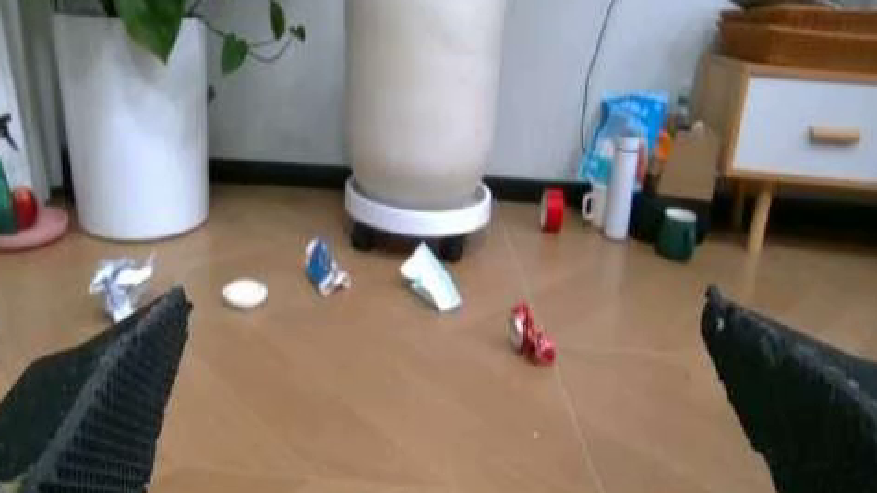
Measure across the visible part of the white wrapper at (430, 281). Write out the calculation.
Physical size ≈ 15.0 cm
Endpoints: (410, 257), (454, 309)
Size in pixels = √((454 - 410)² + (309 - 257)²) = 68 px
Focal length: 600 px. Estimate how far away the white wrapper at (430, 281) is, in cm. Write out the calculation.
Distance = focal length × physical size / size in pixels = 600 × 15.0 / 68 = 132.4 cm
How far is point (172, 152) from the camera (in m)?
1.510
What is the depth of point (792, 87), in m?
1.533
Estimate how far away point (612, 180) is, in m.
1.691
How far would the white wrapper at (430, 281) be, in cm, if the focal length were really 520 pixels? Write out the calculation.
Distance = focal length × physical size / size in pixels = 520 × 15.0 / 68 = 114.7 cm
